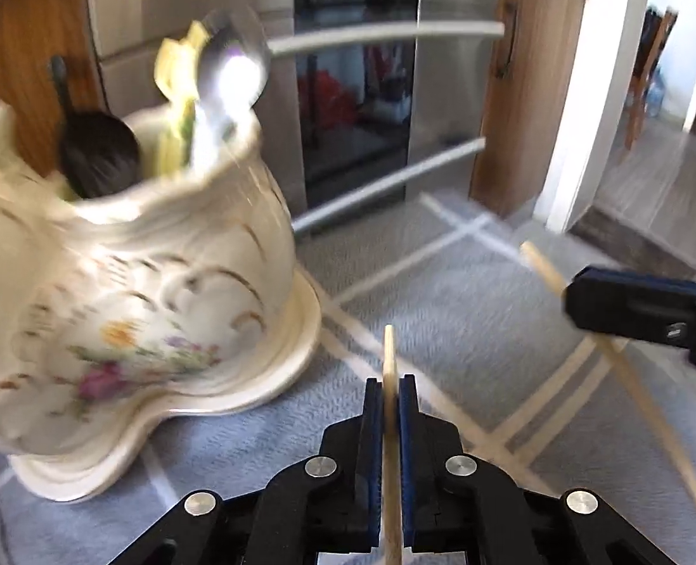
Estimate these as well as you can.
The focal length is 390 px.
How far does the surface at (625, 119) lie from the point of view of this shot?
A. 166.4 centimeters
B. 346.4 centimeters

A

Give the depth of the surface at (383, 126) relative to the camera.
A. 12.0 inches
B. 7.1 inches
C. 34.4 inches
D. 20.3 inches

D

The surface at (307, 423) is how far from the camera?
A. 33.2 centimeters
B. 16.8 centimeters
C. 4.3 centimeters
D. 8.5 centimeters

B

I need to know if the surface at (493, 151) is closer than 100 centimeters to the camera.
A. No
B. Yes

B

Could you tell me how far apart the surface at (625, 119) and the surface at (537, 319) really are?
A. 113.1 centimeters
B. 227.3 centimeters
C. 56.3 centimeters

B

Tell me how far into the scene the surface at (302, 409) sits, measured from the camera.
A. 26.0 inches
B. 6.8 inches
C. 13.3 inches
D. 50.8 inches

B

